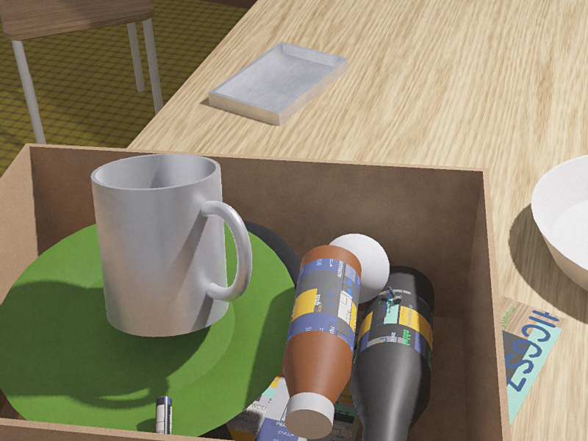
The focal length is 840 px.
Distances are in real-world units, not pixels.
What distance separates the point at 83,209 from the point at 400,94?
1.739 feet

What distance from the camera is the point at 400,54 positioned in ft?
4.066

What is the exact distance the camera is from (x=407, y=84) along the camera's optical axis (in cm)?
116.3

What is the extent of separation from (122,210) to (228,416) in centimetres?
15.5

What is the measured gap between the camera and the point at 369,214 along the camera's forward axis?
2.387ft

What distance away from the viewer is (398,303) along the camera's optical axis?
677mm

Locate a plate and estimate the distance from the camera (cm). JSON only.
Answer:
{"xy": [128, 371], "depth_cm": 60.3}

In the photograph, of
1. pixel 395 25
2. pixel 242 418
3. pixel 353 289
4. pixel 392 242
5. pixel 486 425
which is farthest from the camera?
pixel 395 25

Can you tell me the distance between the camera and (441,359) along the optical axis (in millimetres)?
745

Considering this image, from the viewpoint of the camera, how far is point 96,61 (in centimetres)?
324.0

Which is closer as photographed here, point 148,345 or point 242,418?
point 148,345

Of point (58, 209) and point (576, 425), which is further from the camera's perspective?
point (58, 209)

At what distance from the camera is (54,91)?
10.015 feet

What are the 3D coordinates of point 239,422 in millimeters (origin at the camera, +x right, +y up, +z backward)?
(-43, -161, -666)

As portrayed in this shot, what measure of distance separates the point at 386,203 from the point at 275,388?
7.17 inches

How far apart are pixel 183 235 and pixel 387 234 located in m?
0.237

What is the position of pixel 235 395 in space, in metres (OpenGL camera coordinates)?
(-0.040, -0.121, -0.575)

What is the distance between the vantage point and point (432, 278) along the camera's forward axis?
0.761 metres

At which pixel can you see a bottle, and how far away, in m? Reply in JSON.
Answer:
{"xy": [320, 339], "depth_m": 0.545}
